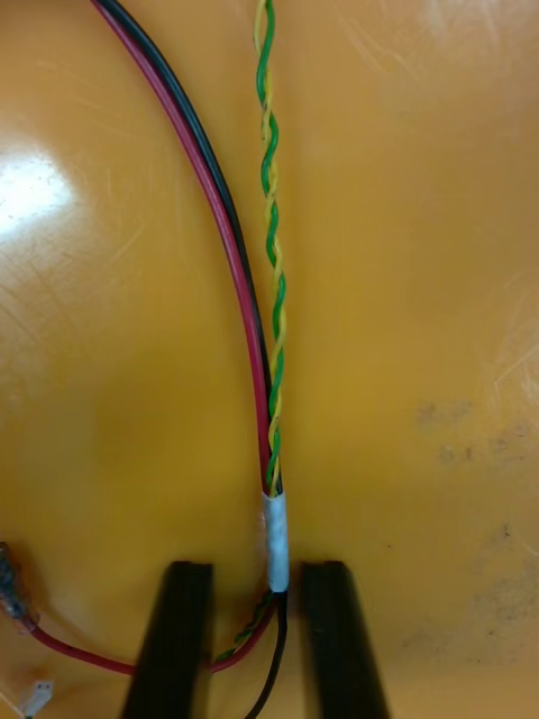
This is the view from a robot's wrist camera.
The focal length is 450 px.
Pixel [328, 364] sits 7.9 centimeters from the camera.
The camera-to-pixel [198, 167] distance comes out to 6.7 centimeters.
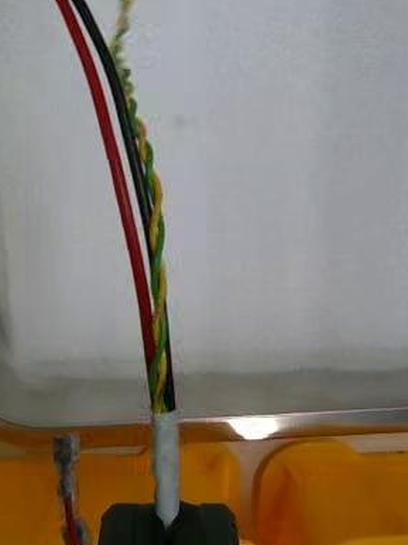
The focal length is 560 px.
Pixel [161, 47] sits 19.1 centimeters from the camera.
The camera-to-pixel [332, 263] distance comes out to 22.9 centimeters.
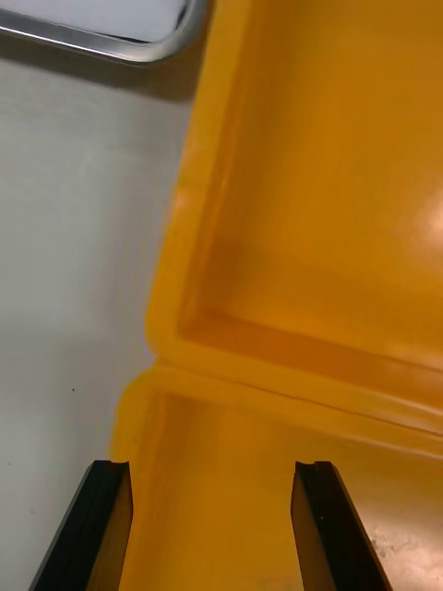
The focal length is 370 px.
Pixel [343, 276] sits 24.3 centimeters from the camera.
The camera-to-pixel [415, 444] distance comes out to 19.0 centimeters.
